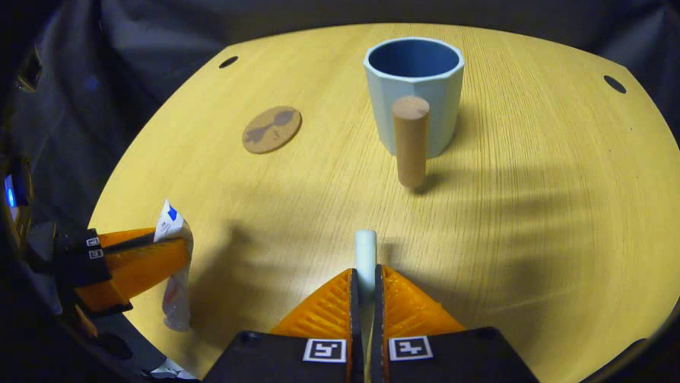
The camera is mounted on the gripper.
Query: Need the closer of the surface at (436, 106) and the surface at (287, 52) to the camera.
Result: the surface at (436, 106)
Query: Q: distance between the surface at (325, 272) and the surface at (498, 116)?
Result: 26.0 cm
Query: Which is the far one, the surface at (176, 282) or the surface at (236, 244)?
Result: the surface at (236, 244)
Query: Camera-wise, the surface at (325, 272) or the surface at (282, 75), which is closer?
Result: the surface at (325, 272)
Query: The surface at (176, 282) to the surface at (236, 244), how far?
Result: 8.3 cm
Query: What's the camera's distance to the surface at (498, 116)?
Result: 22.2 cm
